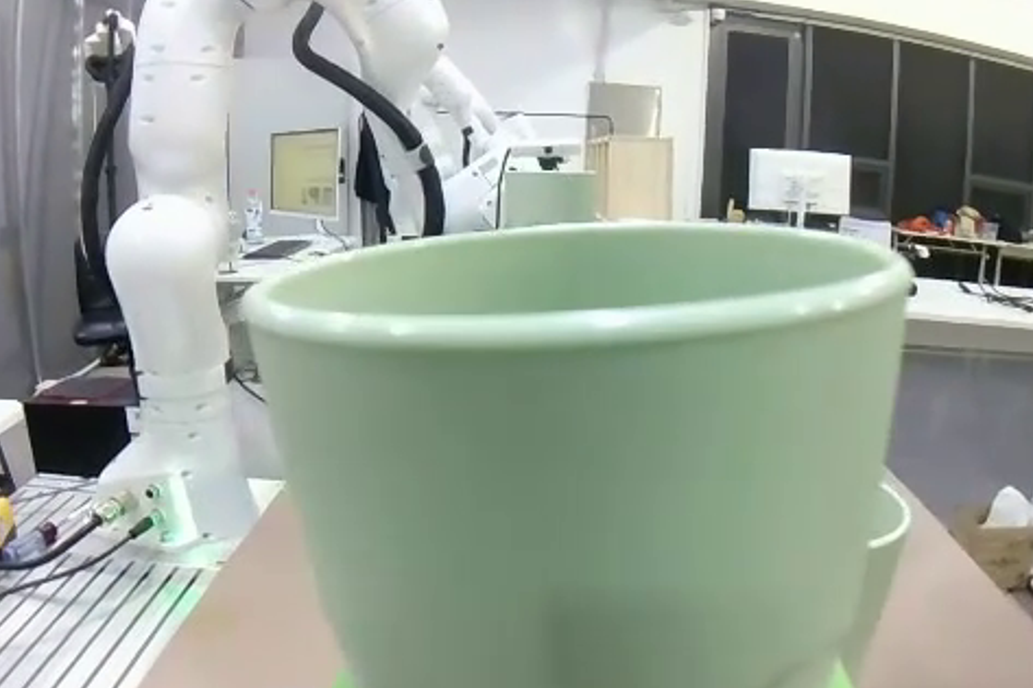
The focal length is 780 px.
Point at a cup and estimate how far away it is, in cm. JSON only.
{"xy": [577, 446], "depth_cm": 6.2}
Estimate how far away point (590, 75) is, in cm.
534.2
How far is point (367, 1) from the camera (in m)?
0.84
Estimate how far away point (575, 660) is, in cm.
7.0
